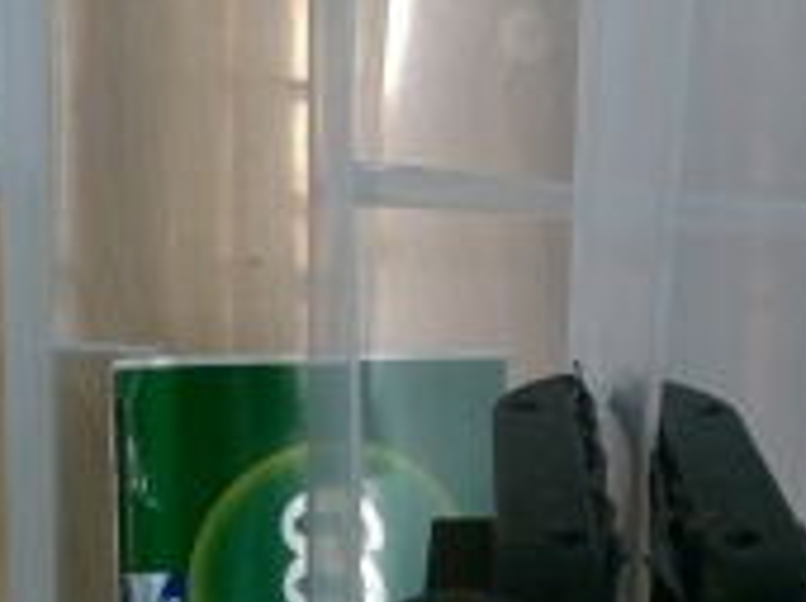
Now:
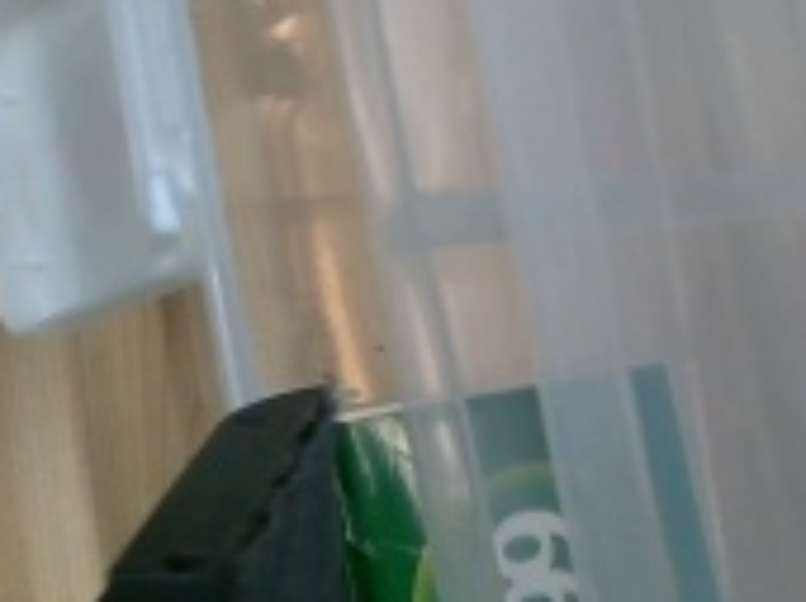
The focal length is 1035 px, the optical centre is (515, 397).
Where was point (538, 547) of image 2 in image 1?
[326, 526]
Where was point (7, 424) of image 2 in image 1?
out of view
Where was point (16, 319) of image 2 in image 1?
out of view
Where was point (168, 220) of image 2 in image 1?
out of view
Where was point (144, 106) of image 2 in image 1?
out of view
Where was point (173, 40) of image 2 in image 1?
out of view
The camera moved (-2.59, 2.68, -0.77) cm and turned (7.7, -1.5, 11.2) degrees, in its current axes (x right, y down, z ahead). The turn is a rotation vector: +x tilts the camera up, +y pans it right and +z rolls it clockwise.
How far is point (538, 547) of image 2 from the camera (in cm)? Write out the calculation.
In image 1: (326, 526)
Lens distortion: small
Corrected for the turn = (326, 526) rotated by (-7.7, 1.5, -11.2) degrees = (392, 702)
Shift in y = 702 - 547 = 155 px
Pixels from centre = 702 - 397 = 305 px
Depth = (focal length × move down - pixels from centre × move ahead) / shift = (1035 × 2.68 - 305 × (-0.77)) / 155 = (2773.8 - (-234.85)) / 155 = 3008.65 / 155 = 19.4 cm
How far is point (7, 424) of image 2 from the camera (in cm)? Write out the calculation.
In image 1: out of view, so can't triangulate
Depth ≈ 24.3 cm
